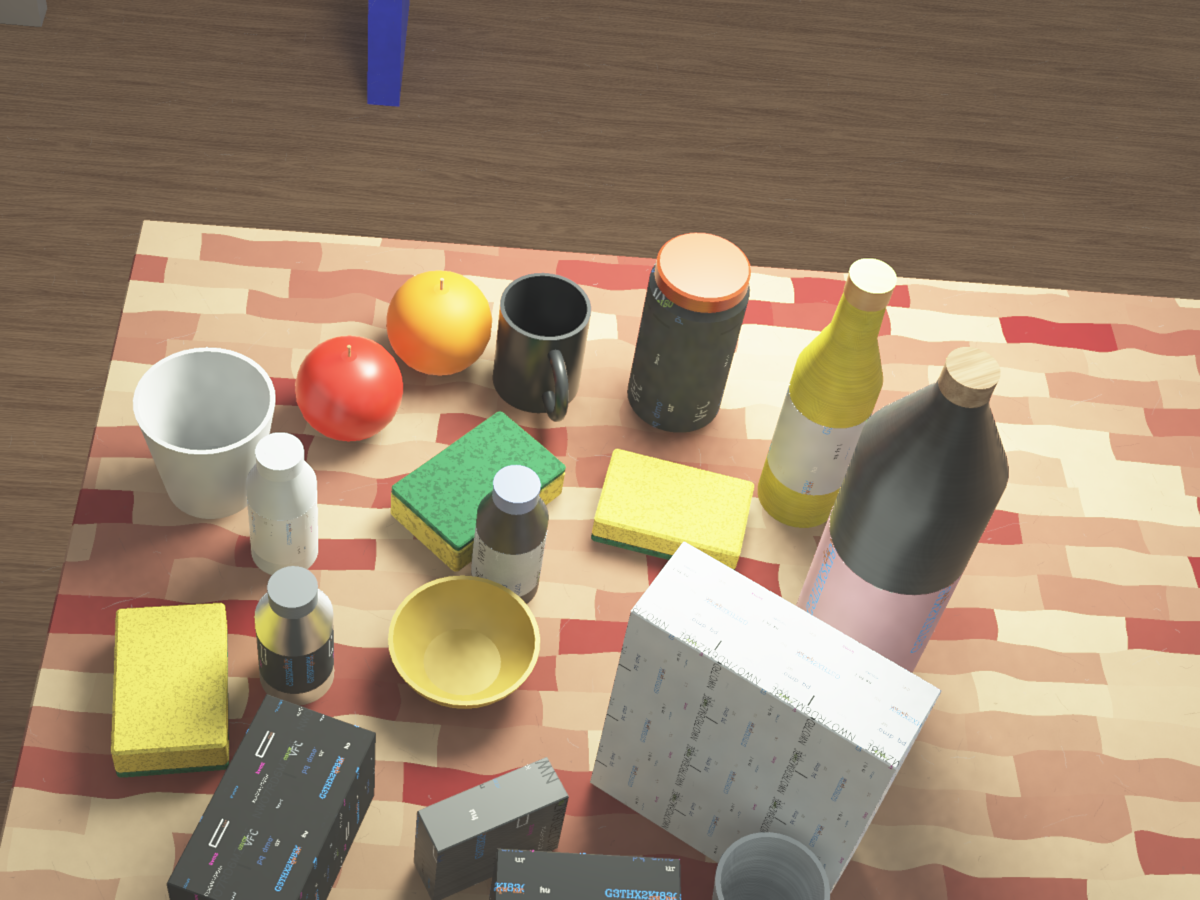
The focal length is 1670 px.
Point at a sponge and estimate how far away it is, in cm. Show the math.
Pixel: (462, 483)
Edges: (415, 536), (538, 443)
Apparent span = √((538 − 415)² + (536 − 443)²) = 154 px
Physical span ≈ 11.1 cm
Distance = focal length × physical span ÷ apparent span = 1670 × 11.1 ÷ 154 = 120.4 cm
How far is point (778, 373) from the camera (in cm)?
130.6
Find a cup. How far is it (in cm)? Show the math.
Pixel: (205, 418)
Edges: (174, 502), (221, 349)
Apparent span = √((221 − 174)² + (502 − 349)²) = 160 px
Physical span ≈ 11.0 cm
Distance = focal length × physical span ÷ apparent span = 1670 × 11.0 ÷ 160 = 114.8 cm
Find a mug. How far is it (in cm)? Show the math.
Pixel: (540, 360)
Edges: (529, 411), (550, 273)
Apparent span = √((550 − 529)² + (411 − 273)²) = 140 px
Physical span ≈ 10.4 cm
Distance = focal length × physical span ÷ apparent span = 1670 × 10.4 ÷ 140 = 124.1 cm
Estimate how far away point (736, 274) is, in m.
1.160
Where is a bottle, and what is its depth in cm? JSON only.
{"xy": [828, 403], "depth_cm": 110.8}
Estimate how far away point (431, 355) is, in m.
1.220
